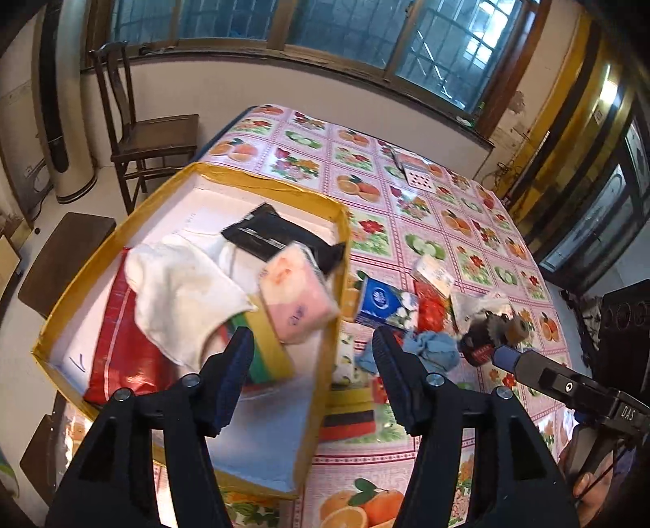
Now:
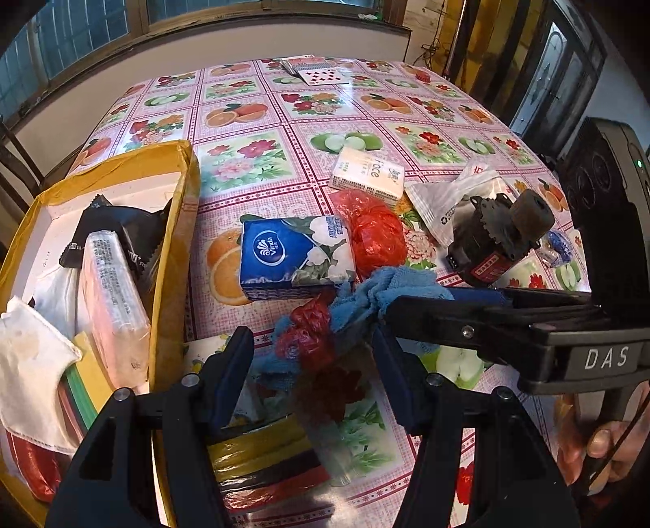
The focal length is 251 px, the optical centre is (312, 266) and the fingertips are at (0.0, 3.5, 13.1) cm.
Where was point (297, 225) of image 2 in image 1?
[395, 291]
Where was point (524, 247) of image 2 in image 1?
[507, 347]
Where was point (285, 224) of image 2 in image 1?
[389, 289]
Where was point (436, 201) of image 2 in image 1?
[466, 306]
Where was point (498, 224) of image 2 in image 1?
[495, 330]
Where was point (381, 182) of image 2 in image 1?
[439, 284]
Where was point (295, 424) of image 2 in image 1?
[368, 393]
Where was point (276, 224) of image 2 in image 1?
[385, 286]
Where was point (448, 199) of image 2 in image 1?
[473, 307]
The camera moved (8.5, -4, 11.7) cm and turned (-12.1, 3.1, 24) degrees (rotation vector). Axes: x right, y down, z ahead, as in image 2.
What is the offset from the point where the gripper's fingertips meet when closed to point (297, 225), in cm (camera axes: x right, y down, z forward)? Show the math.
Match in image 1: (395, 291)
Lens distortion: too large to triangulate
Estimated depth ≈ 16.8 cm
Right of the camera = (x − centre x) × depth ÷ focal length = (297 − 312) × 16.8 ÷ 251 = -1.0 cm
Down from the camera = (y − centre y) × depth ÷ focal length = (225 − 266) × 16.8 ÷ 251 = -2.7 cm
From the fingertips = (right, down, depth) − fingertips = (-1.0, -2.7, 16.8) − (0.0, 3.5, 13.1) = (-1.0, -6.2, 3.7) cm
Between the fingers? no
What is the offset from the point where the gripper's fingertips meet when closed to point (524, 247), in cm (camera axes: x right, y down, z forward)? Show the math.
Match in image 1: (507, 347)
Lens distortion: too large to triangulate
Estimated depth ≈ 13.5 cm
Right of the camera ≈ 15.6 cm
Down from the camera ≈ -1.4 cm
From the fingertips = (right, down, depth) − fingertips = (15.6, -1.4, 13.5) − (0.0, 3.5, 13.1) = (15.6, -4.9, 0.4) cm
Between the fingers? no
